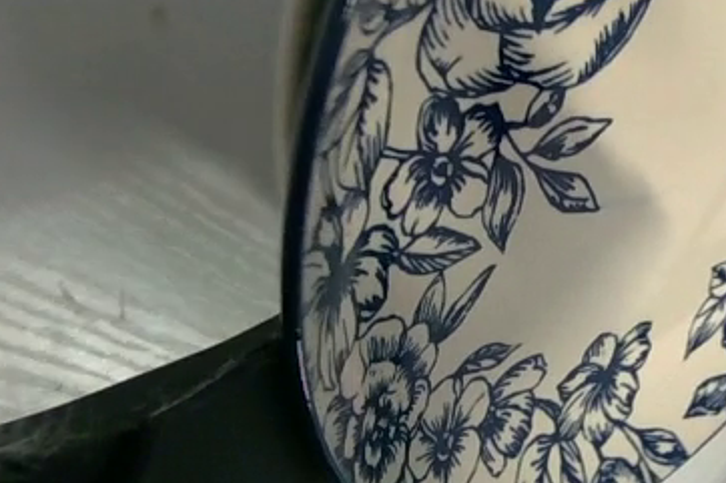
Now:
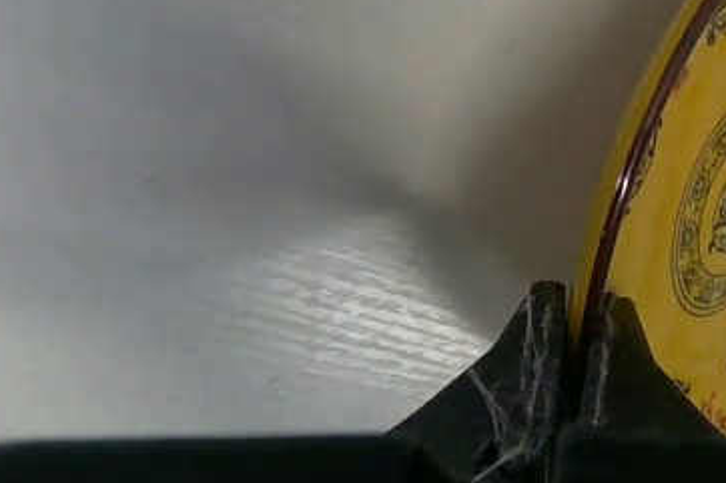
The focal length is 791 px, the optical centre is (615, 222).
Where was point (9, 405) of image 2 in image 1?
out of view
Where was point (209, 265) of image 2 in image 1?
out of view
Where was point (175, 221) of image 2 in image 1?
out of view
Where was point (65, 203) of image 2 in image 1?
out of view
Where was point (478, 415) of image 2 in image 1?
on the gripper
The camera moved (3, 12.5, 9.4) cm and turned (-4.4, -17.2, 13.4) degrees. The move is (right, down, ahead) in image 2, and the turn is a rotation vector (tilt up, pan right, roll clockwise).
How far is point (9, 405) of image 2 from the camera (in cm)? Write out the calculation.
Same point in image 1: out of view, so can't triangulate
Depth by eye ≈ 12.8 cm
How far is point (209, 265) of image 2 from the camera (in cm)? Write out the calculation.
Same point in image 1: out of view, so can't triangulate
Depth by eye ≈ 13.7 cm
